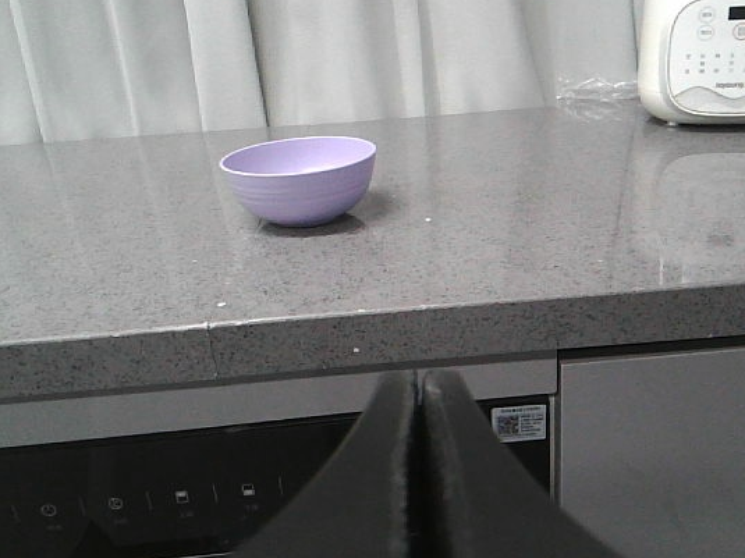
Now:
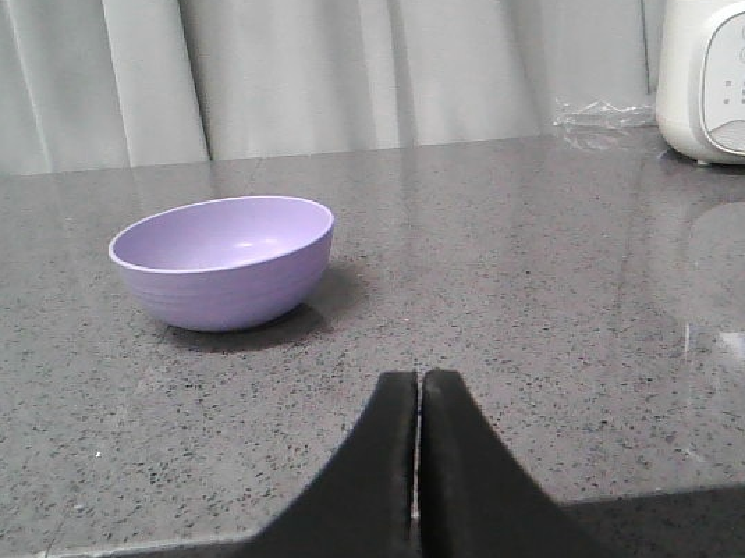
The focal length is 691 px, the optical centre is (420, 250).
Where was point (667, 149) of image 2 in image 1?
[648, 116]
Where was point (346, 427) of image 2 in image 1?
[387, 270]
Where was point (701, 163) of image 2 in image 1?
[670, 124]
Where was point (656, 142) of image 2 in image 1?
[641, 111]
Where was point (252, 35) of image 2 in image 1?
[304, 22]
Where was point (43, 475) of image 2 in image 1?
[195, 292]
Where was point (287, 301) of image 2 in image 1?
[344, 202]
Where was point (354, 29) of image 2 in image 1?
[388, 17]
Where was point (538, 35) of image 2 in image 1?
[543, 22]
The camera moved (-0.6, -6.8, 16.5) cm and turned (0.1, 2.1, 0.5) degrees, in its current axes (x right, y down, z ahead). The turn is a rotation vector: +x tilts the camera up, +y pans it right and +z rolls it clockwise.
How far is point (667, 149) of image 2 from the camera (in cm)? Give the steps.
In image 1: (648, 116)
Lens distortion: small
Without the rotation = (648, 116) rotated by (-0.1, -2.1, -0.5) degrees = (619, 117)
Parallax in x = 619 - 667 = -48 px
Pixels from centre = 619 - 420 = 199 px
Depth = (focal length * move right - pixels from centre * move ahead) / parallax = (691 * (-0.6) - 199 * 16.5) / (-48) = (-414.6 - 3283.5) / (-48) = -3698.1 / (-48) = 77.0 cm
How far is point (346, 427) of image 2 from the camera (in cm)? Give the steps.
In image 1: (387, 270)
Lens distortion: small
Without the rotation = (387, 270) rotated by (-0.1, -2.1, -0.5) degrees = (362, 272)
Parallax in y = 272 - 427 = -155 px
Pixels from centre = 272 - 250 = 22 px
Depth = (focal length * move down - pixels from centre * move ahead) / parallax = (691 * (-6.8) - 22 * 16.5) / (-155) = (-4698.8 - 363) / (-155) = -5061.8 / (-155) = 32.7 cm
